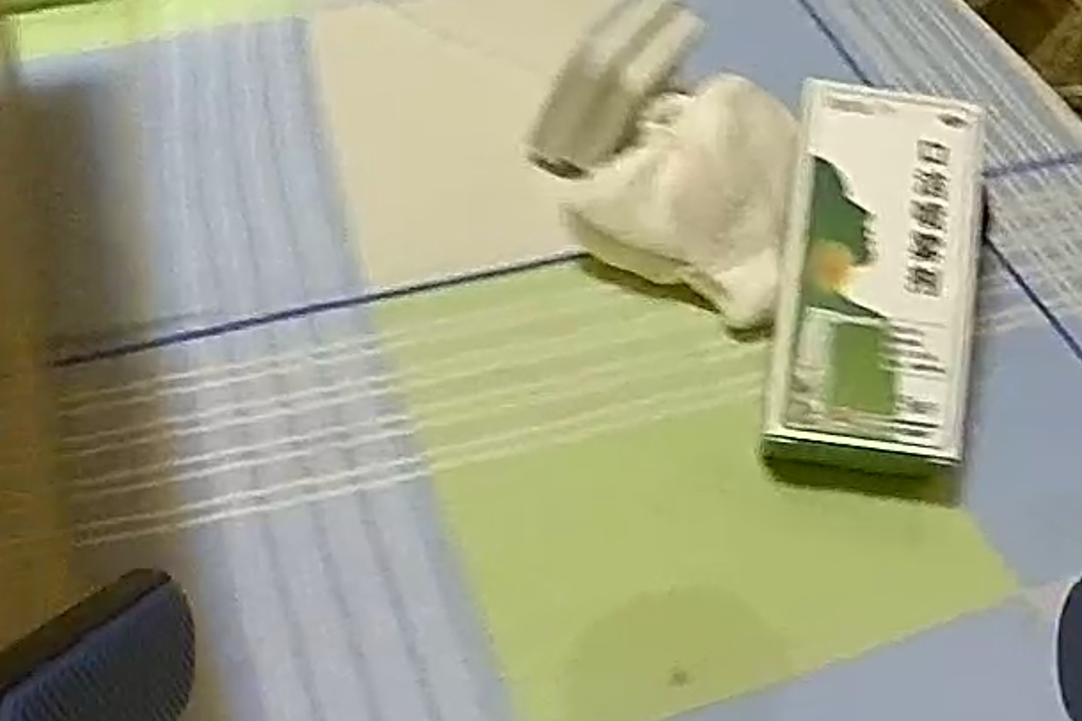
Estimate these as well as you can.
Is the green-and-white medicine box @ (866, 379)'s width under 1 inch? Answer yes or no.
no
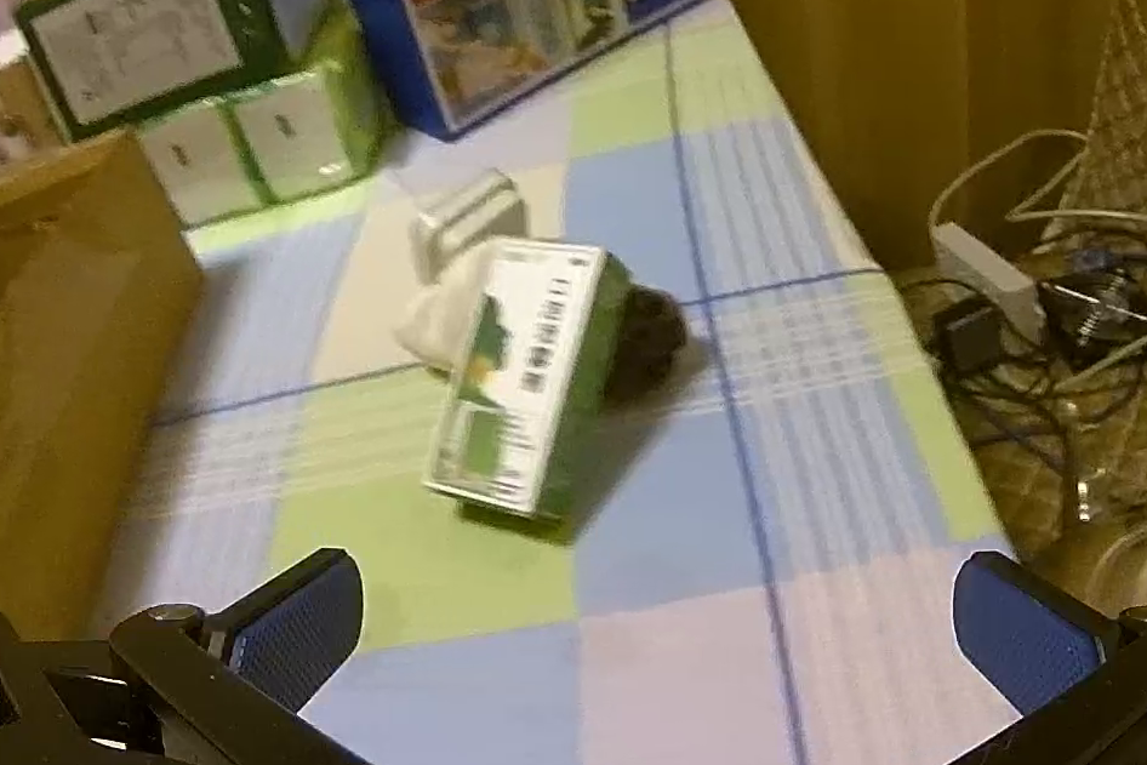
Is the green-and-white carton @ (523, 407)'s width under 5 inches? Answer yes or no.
yes
